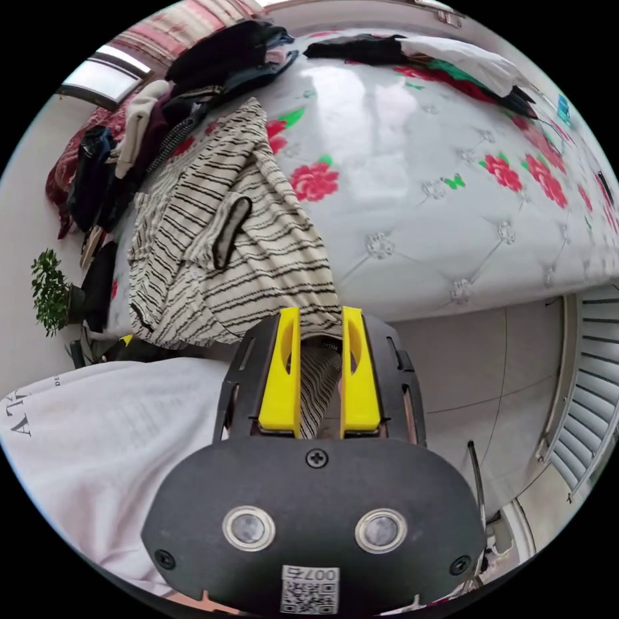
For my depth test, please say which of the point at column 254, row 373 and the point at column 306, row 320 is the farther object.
point at column 306, row 320

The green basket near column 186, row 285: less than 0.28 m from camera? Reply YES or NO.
green basket not found

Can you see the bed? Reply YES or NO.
YES

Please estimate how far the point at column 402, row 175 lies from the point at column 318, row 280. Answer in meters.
0.183

